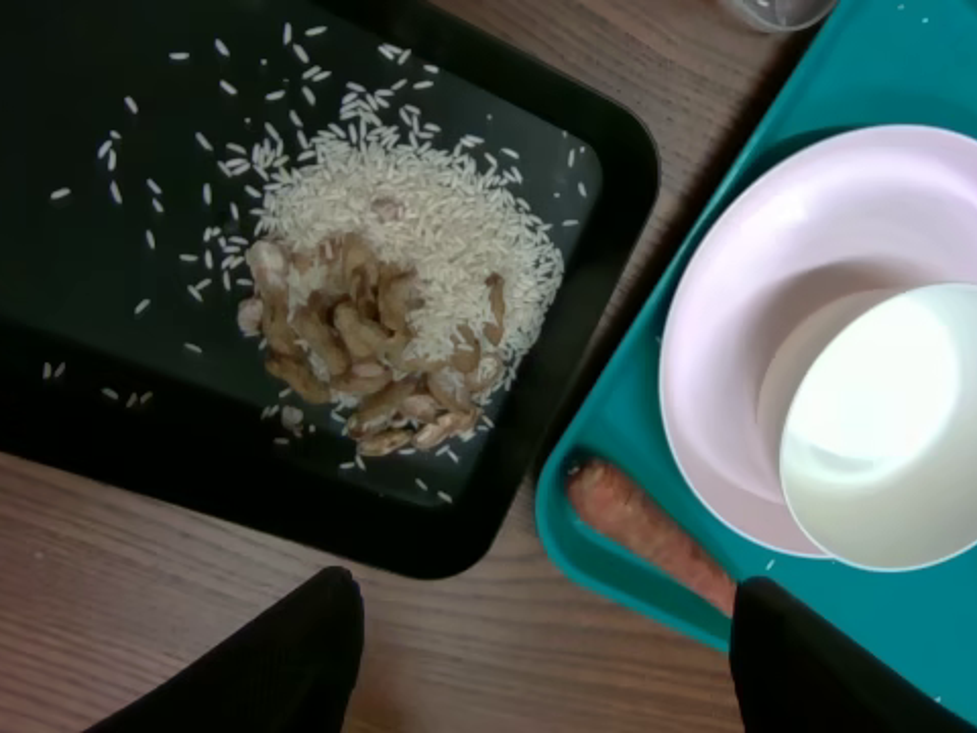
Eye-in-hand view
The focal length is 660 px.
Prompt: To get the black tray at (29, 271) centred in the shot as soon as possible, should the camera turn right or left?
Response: Left

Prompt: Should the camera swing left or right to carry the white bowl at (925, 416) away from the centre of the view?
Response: Left

